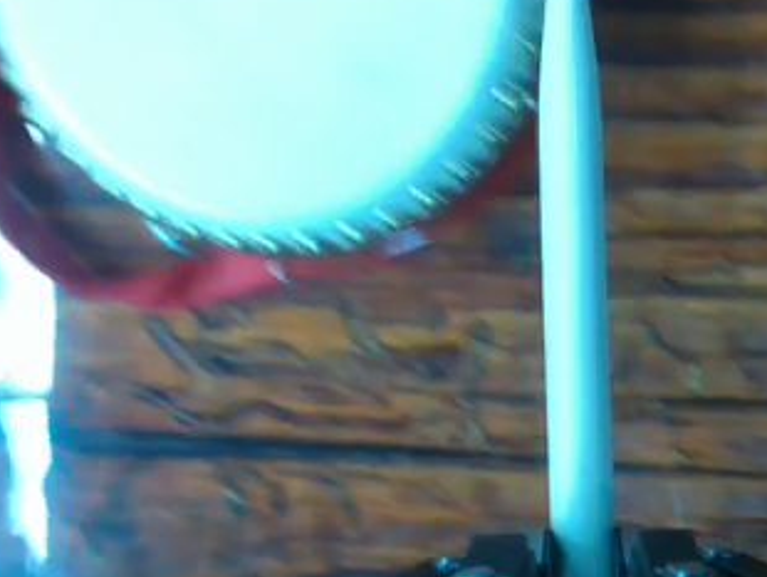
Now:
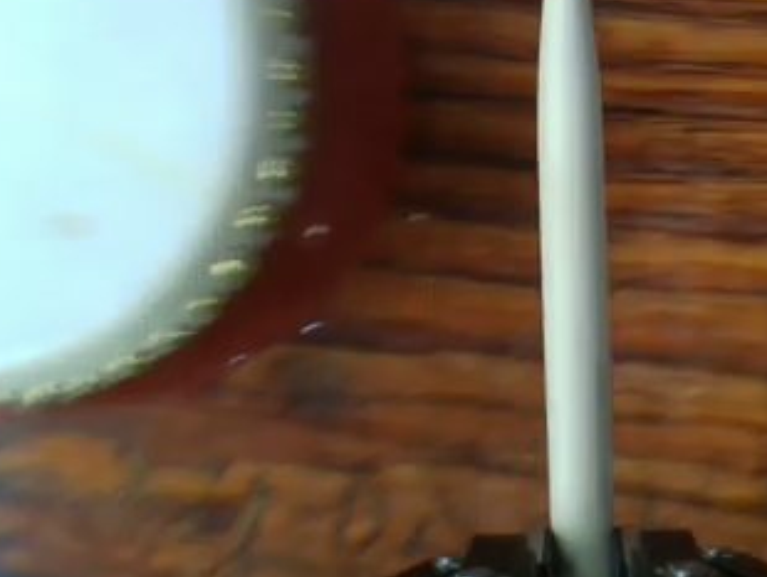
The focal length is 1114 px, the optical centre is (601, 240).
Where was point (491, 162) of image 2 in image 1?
[660, 10]
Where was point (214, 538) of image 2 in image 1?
[435, 385]
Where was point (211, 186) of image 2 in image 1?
[500, 32]
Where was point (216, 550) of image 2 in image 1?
[442, 394]
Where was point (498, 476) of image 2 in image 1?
[693, 296]
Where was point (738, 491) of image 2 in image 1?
out of view
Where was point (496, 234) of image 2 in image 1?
[670, 77]
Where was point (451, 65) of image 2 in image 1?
out of view
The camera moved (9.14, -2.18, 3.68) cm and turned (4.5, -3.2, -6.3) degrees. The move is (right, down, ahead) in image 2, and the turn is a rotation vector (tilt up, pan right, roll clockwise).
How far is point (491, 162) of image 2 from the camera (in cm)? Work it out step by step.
Same point in image 1: (660, 10)
Lens distortion: small
Corrected for the turn = (660, 10) rotated by (-4.5, 3.2, 6.3) degrees = (741, 110)
Shift in x = 741 - 491 = 250 px
Pixels from centre = 741 - 601 = 140 px
Depth = (focal length * move right - pixels from centre * move ahead) / shift = (1114 * 9.14 - 140 * 3.68) / 250 = (10181.96 - 515.2) / 250 = 9666.76 / 250 = 38.7 cm
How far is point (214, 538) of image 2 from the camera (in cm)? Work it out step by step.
Same point in image 1: (435, 385)
Lens distortion: small
Corrected for the turn = (435, 385) rotated by (-4.5, 3.2, 6.3) degrees = (477, 458)
Shift in x = 477 - 214 = 263 px
Pixels from centre = 477 - 601 = -124 px
Depth = (focal length * move right - pixels from centre * move ahead) / shift = (1114 * 9.14 - (-124) * 3.68) / 263 = (10181.96 - (-456.32)) / 263 = 10638.28 / 263 = 40.4 cm
